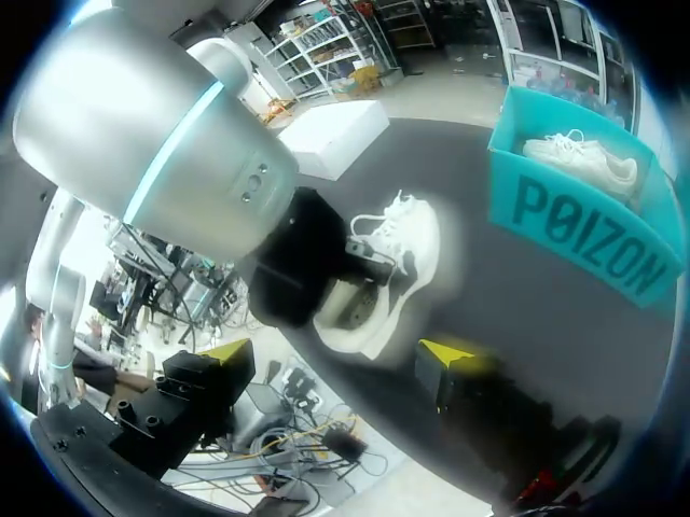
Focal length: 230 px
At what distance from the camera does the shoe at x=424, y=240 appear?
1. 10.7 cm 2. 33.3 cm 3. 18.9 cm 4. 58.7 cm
2

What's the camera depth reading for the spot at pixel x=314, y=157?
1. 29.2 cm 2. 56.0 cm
2

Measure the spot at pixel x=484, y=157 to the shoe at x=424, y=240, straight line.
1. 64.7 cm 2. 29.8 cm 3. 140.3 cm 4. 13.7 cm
2

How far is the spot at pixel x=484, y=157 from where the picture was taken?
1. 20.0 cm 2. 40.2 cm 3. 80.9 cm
2

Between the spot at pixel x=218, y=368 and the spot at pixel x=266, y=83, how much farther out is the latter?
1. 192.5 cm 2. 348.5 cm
2

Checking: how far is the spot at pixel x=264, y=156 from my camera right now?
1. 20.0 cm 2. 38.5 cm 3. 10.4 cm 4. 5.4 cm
3

